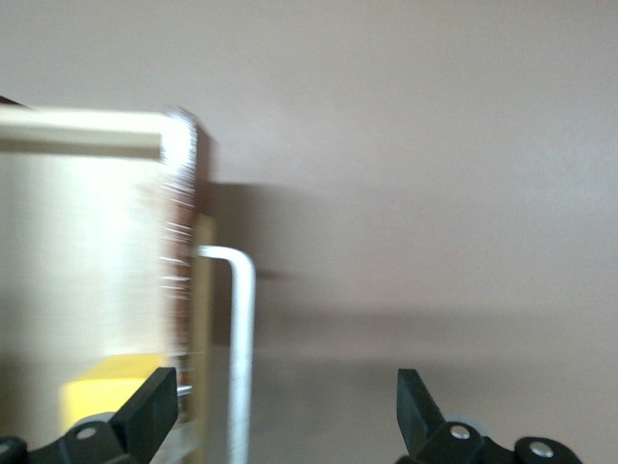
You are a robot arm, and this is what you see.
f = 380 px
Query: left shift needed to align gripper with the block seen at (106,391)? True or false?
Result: True
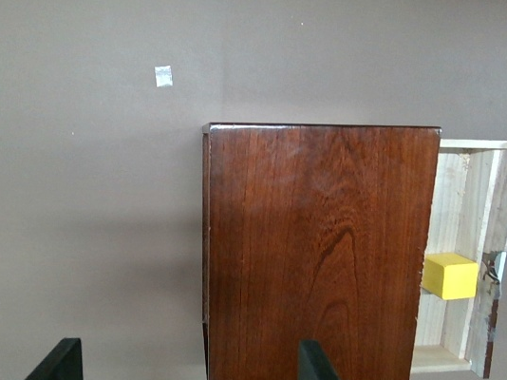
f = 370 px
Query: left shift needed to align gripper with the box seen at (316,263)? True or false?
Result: False
